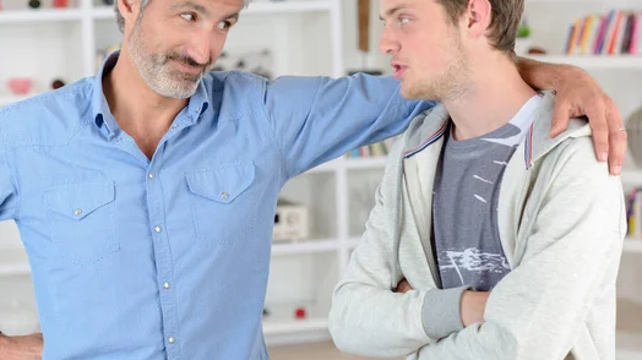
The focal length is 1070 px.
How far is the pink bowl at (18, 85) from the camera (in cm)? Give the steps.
Edge pixels: (6, 83), (33, 83)
True size ≈ 13.9 cm
Size in pixels = 33 − 6 = 27 px
Distance from the camera = focal length × true size ÷ size in pixels = 1070 × 13.9 ÷ 27 = 550.9 cm
